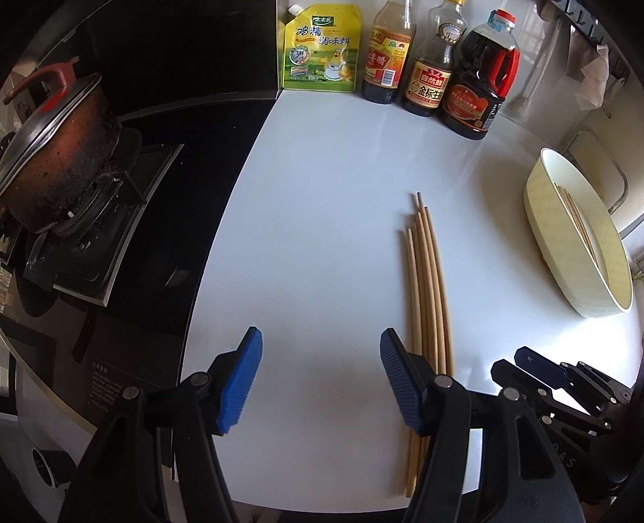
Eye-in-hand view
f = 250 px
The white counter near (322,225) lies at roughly 22.4 cm from the camera.
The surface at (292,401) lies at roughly 15.9 cm from the camera.
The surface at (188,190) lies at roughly 23.6 cm from the camera.
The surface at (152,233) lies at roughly 21.1 cm from the camera.
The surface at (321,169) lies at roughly 25.7 cm from the camera.
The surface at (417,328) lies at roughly 18.6 cm from the camera.
